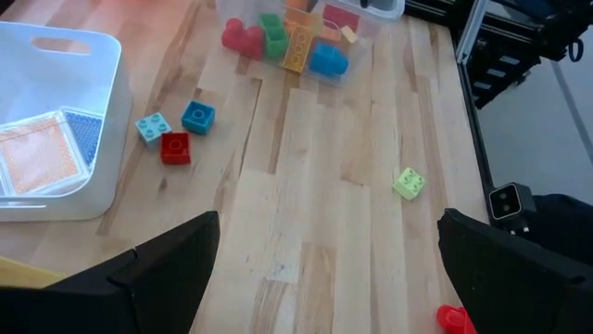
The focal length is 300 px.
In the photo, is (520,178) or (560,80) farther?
(560,80)

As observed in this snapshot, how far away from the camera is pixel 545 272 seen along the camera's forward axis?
2.49 inches

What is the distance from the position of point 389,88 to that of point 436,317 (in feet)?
1.161

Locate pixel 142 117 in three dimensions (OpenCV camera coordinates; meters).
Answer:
(-0.201, -0.067, 0.383)

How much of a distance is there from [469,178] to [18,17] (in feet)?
2.257

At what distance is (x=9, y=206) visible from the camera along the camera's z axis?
25.6 cm

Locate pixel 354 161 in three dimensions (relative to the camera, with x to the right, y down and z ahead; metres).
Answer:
(0.079, -0.011, 0.427)

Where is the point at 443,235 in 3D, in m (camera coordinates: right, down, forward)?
(0.049, 0.022, 0.101)

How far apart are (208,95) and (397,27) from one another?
414 mm

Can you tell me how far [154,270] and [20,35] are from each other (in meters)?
0.398

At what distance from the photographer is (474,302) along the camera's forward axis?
0.085m

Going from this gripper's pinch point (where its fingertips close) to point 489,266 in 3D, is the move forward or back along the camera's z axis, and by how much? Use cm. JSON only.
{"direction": "back", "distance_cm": 3.1}

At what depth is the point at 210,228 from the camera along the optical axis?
98 millimetres

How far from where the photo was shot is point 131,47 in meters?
0.430

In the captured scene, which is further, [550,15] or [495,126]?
[495,126]

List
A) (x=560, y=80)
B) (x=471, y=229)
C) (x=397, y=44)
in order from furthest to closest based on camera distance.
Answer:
(x=560, y=80) > (x=397, y=44) > (x=471, y=229)

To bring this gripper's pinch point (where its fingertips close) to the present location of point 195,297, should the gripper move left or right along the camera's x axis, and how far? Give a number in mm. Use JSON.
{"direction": "left", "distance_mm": 41}

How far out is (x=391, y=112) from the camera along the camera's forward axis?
489 mm

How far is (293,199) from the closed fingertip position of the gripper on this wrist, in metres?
0.271

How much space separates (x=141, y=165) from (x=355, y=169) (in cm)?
27.4

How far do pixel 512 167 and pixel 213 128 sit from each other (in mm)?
1953

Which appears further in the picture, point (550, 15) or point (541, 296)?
point (550, 15)

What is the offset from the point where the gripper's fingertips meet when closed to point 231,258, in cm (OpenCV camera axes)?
(-8.5, 7.8, 22.0)

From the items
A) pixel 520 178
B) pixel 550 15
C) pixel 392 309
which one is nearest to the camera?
pixel 392 309

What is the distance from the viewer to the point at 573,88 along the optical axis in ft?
7.599

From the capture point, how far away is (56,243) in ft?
0.976

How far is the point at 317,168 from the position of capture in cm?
40.8
